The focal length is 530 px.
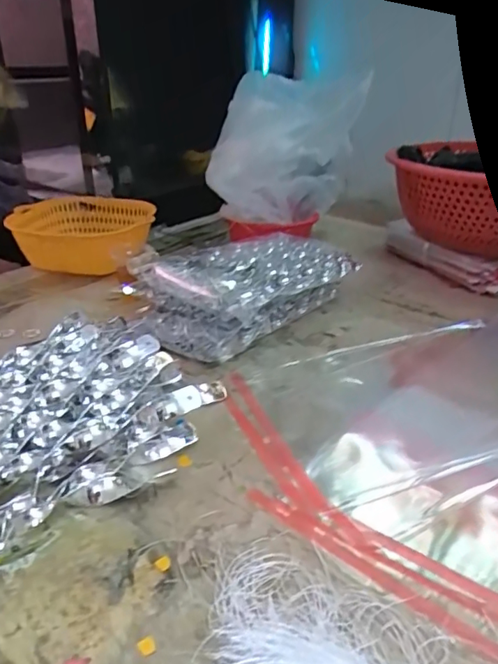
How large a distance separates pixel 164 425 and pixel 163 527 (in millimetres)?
107

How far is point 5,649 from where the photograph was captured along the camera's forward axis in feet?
1.14

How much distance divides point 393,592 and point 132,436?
0.26m

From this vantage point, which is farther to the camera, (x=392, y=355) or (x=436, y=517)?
(x=392, y=355)

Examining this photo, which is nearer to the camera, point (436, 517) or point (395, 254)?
point (436, 517)

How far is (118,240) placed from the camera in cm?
87.4

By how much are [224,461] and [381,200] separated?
1.12 meters

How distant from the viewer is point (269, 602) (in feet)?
1.22

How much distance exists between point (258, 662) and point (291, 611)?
0.143 feet

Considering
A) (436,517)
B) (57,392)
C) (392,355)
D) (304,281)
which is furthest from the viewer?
(304,281)

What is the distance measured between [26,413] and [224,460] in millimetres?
187

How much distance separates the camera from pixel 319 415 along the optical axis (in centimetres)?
56.5

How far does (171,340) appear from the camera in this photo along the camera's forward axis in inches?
27.35

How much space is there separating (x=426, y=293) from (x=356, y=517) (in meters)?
0.54

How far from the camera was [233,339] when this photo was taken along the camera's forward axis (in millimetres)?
675

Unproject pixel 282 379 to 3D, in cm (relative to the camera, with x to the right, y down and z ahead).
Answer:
(4.0, 5.5, 61.8)

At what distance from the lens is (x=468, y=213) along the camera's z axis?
82.6 cm

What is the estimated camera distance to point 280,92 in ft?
3.34

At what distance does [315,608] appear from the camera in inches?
14.50

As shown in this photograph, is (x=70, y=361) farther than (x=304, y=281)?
No

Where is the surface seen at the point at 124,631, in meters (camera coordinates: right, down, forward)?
(-0.085, 0.204, 0.357)

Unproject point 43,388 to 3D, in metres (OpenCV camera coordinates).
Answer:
(-0.197, 0.054, 0.504)

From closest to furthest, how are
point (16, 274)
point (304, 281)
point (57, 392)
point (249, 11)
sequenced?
point (57, 392)
point (304, 281)
point (16, 274)
point (249, 11)
